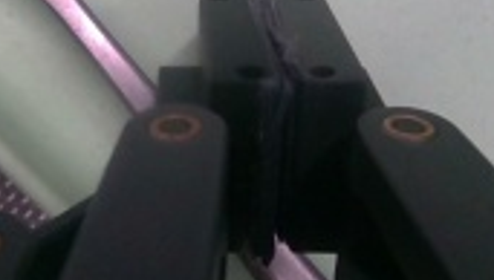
Who's closer to the camera, the spot at [122, 220] or the fork handle at pixel [96, 38]? Tell me briefly.
=> The spot at [122, 220] sits closer.
Tell me the distance from the viewpoint to the spot at [374, 24]. Tell me briefly.
=> Estimated at 4.5 inches.
If you measured straight from the spot at [10, 209] to the fork handle at pixel [96, 38] with a ruler, what would you get? Tell me briefly.
=> Straight line: 1.2 inches.
Tell me how far into the scene the spot at [325, 38] sits, measured from the camera. Tell me briefly.
=> Depth: 3.5 inches.
How far off is the spot at [73, 21] from whoever took this picture? Tell me briefly.
=> About 4.0 inches.
Let me know the depth of the spot at [241, 188]. Tell me briefly.
=> Looks like 3.4 inches.
how far the spot at [241, 188] from the spot at [374, 24]
Tell me briefly.
=> Close to 1.8 inches.
The spot at [382, 171] is how far from the camera? Tell me briefly.
=> Looks like 2.9 inches.
